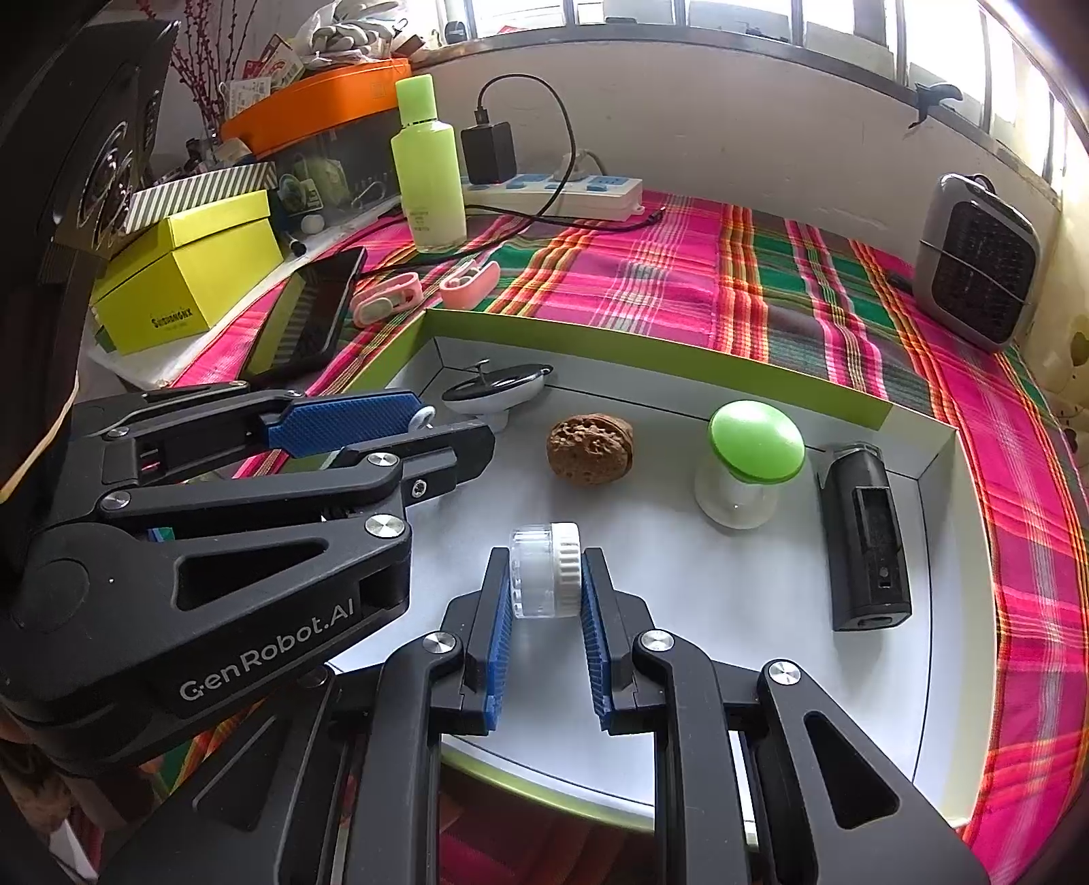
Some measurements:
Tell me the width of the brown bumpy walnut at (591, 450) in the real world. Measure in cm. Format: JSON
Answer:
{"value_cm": 2.8}
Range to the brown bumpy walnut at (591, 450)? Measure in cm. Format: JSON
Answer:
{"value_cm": 13.3}
